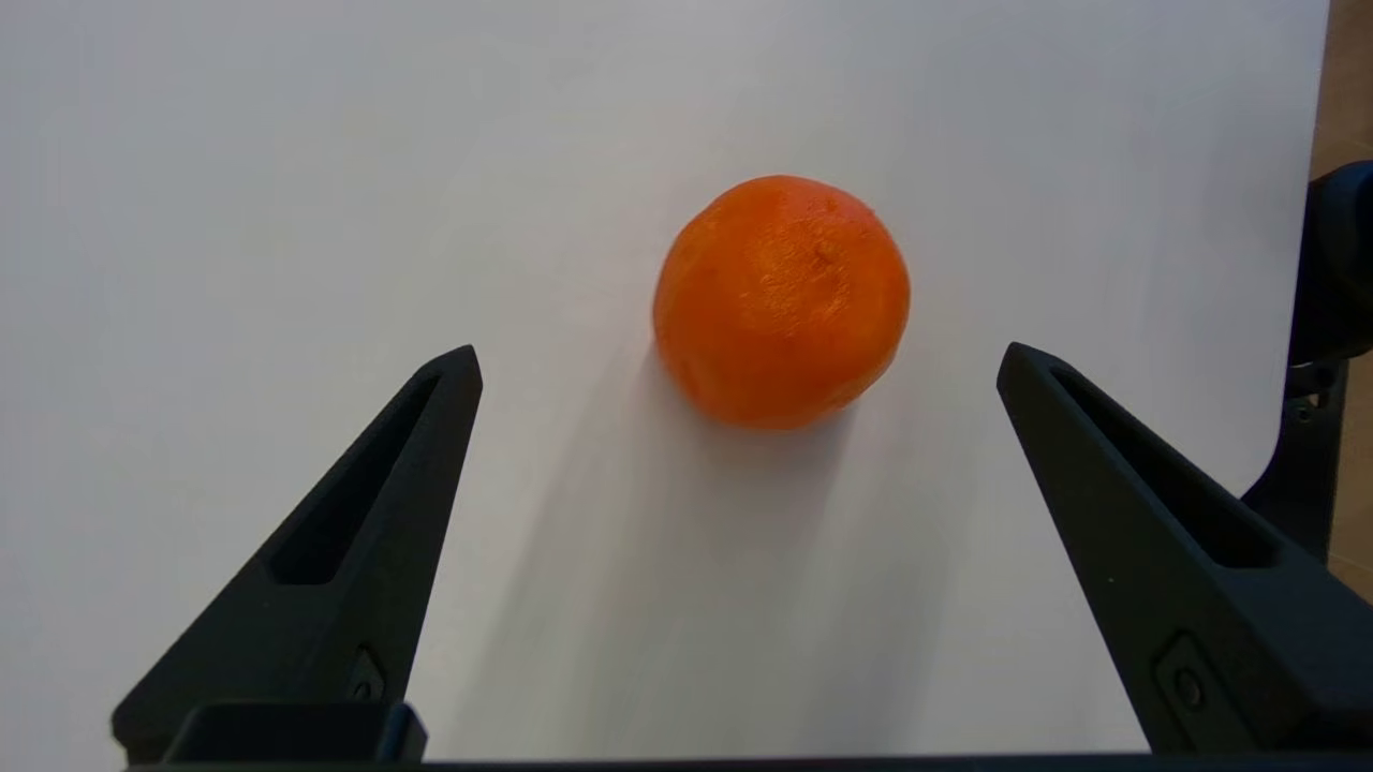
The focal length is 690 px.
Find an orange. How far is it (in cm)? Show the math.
Location: (784, 282)
Edge pixels: (674, 381), (883, 225)
Span in pixels = √((883 − 674)² + (381 − 225)²) = 261 px
True span ≈ 7.4 cm
Depth = focal length × true span / span in pixels = 690 × 7.4 / 261 = 19.6 cm
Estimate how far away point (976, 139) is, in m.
0.282
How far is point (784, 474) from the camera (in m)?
0.237
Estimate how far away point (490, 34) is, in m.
0.261
